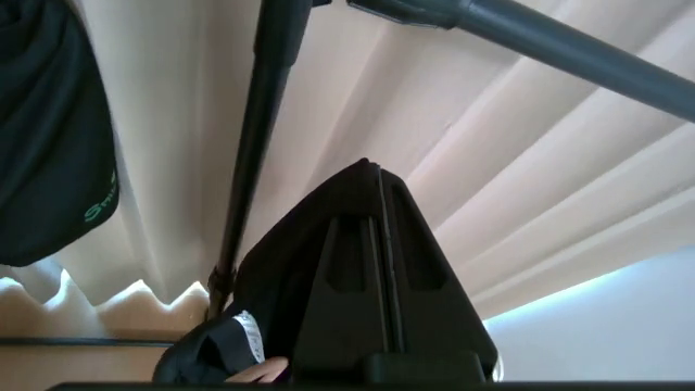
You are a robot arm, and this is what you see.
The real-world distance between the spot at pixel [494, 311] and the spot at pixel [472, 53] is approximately 1.12 m.
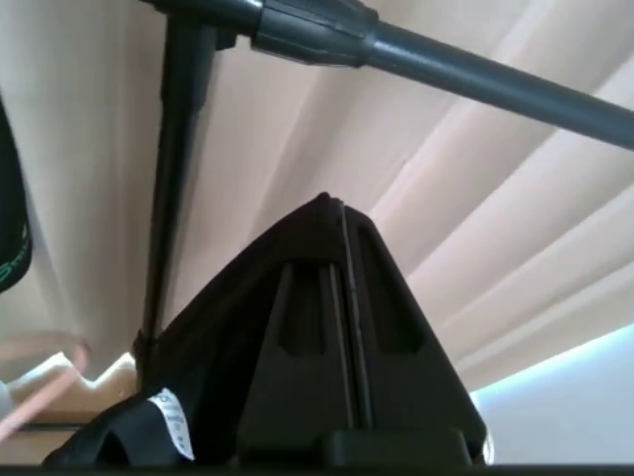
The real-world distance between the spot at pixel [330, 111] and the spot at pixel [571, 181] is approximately 0.35 m.
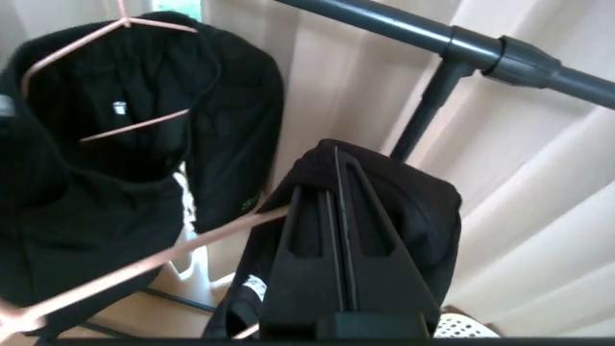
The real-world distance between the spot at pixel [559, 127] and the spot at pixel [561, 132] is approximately 0.01 m.
